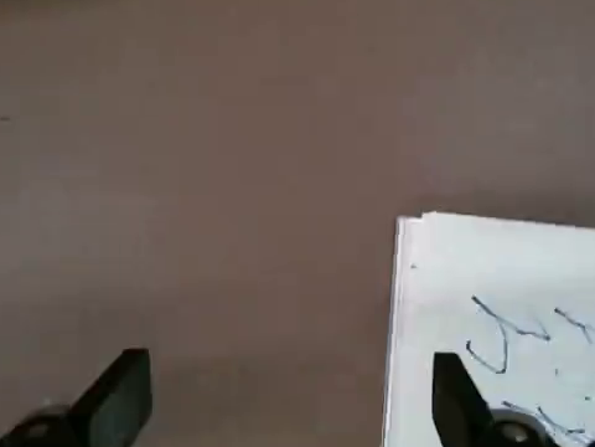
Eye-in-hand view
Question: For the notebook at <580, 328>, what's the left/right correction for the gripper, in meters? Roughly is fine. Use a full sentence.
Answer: Taken left-right from the claw, the notebook at <580, 328> is located 0.18 m to the right.

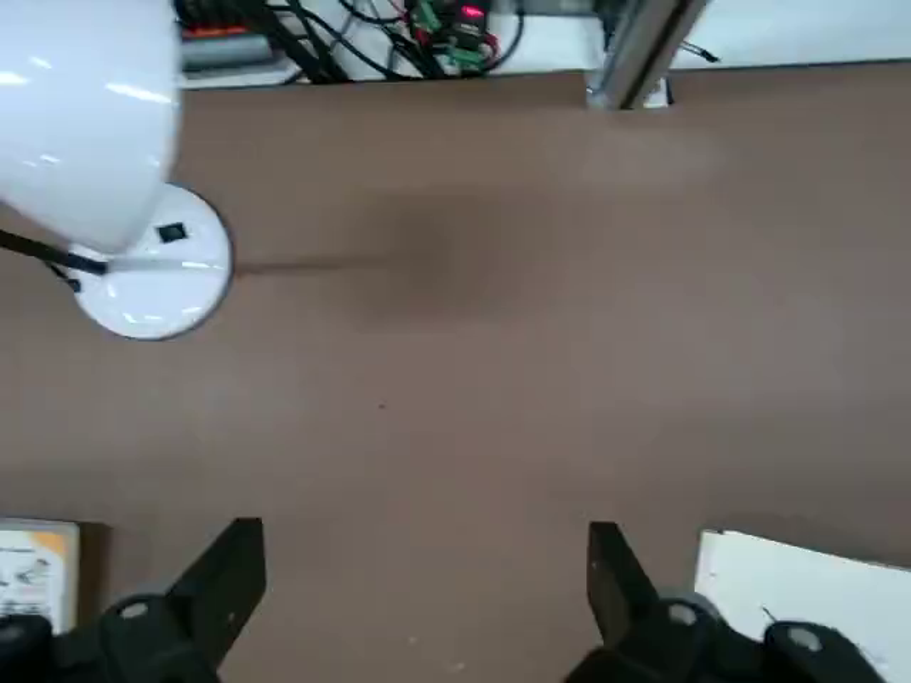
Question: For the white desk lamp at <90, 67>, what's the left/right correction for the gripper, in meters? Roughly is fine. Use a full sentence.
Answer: Taken left-right from the claw, the white desk lamp at <90, 67> is located 0.13 m to the left.

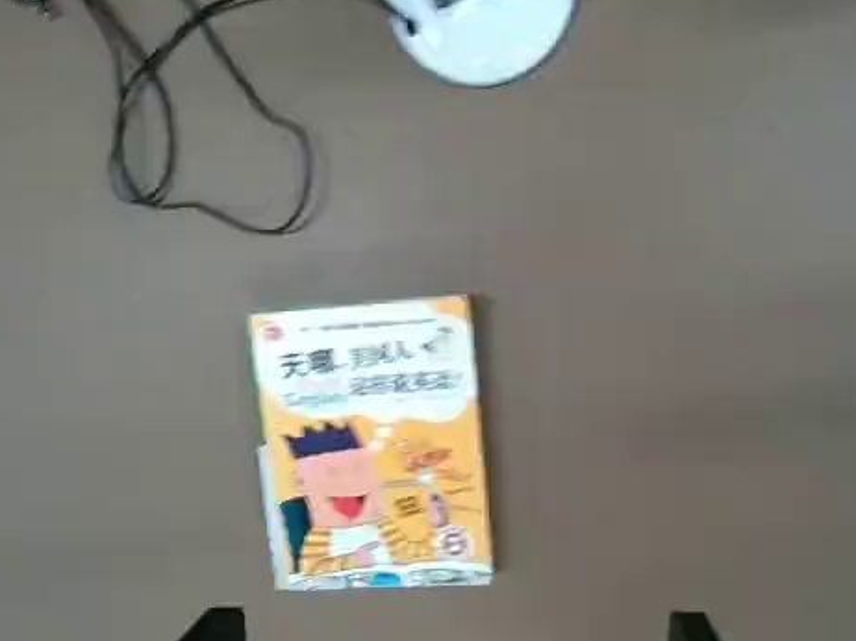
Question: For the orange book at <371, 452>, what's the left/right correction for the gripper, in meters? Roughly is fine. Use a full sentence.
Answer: Taken left-right from the claw, the orange book at <371, 452> is located 0.10 m to the left.

